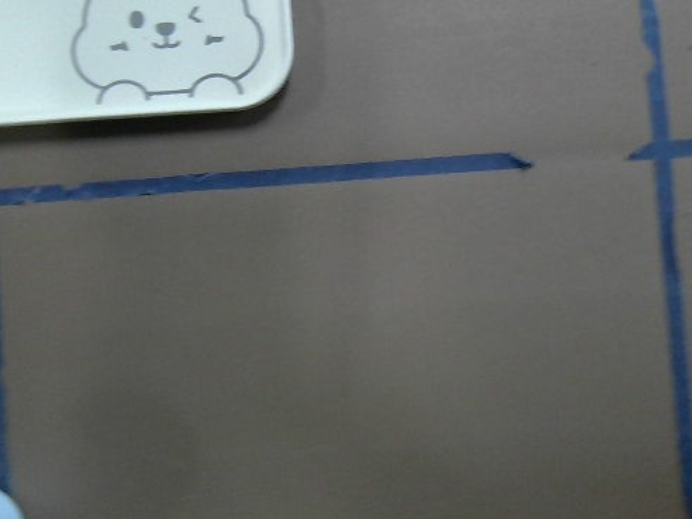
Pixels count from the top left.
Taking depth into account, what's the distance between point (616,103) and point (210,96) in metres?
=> Roughly 0.234 m
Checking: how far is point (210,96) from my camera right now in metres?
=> Roughly 0.384 m
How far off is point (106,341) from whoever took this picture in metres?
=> Roughly 0.385 m
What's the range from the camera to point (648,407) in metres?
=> Roughly 0.367 m
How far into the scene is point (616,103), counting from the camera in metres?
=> Roughly 0.373 m
